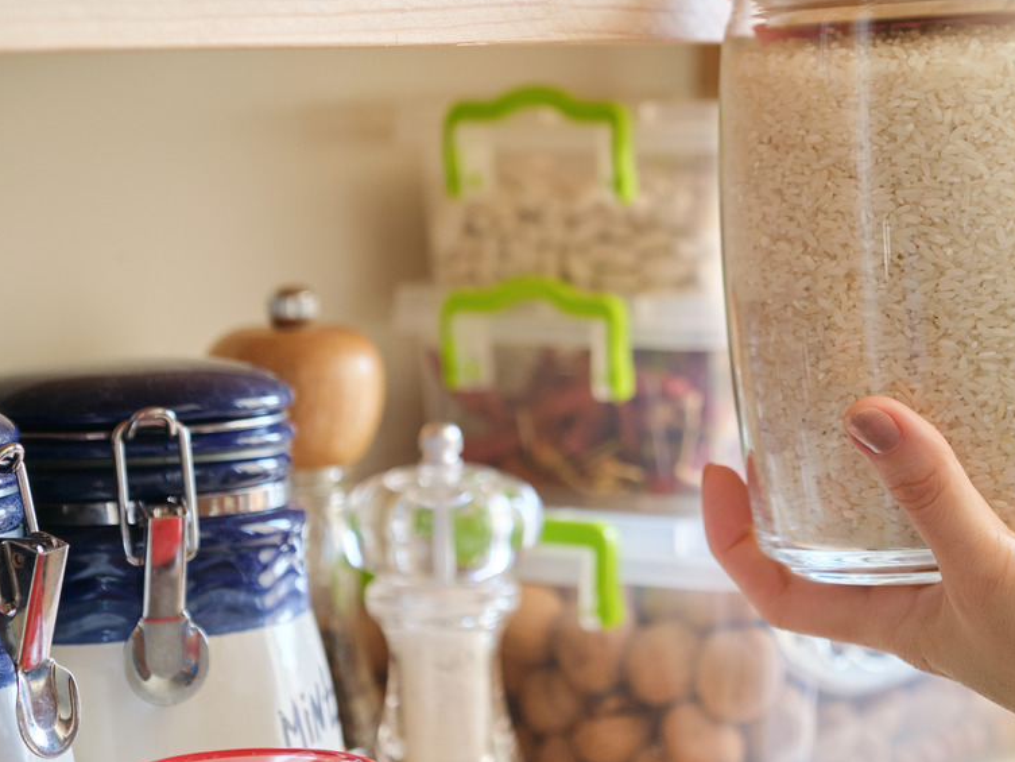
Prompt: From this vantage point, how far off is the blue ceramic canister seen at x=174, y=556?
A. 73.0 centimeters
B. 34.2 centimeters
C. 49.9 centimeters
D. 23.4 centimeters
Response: A

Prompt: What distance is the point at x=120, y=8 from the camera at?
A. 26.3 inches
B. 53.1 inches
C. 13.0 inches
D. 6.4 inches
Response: A

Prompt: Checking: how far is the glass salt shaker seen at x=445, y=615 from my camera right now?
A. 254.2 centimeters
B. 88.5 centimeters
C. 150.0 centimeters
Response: B

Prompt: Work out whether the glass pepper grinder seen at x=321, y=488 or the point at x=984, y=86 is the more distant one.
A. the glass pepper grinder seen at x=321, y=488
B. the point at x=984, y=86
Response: A

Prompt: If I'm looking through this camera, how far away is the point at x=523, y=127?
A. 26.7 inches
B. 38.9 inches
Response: B

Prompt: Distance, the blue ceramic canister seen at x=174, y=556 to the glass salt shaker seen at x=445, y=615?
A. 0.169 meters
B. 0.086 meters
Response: A

